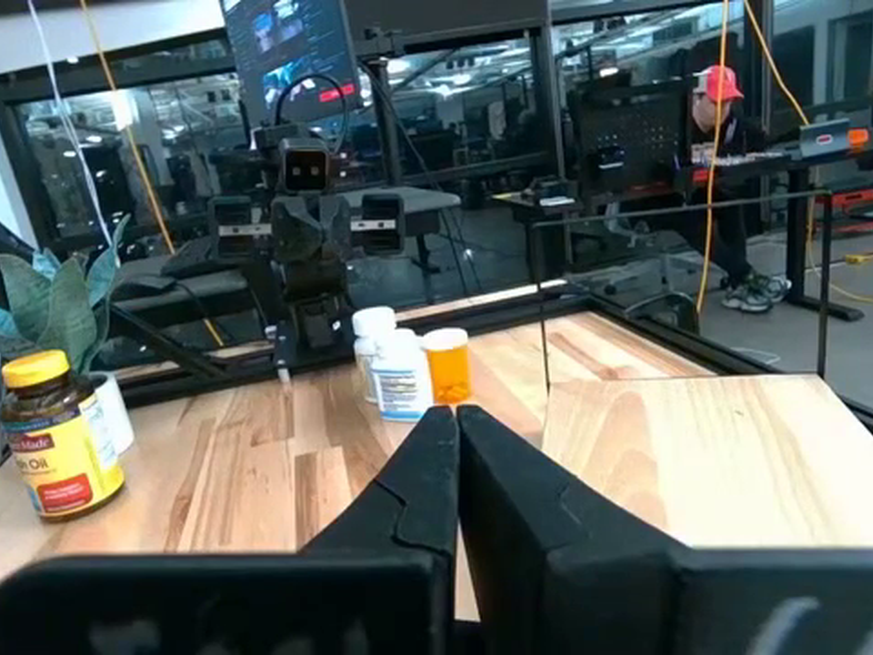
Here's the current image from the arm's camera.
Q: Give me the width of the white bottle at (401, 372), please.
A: 5.4 cm
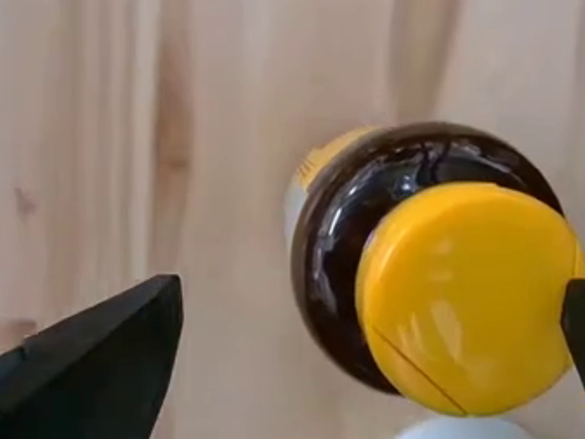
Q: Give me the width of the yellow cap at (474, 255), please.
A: 4.0 cm
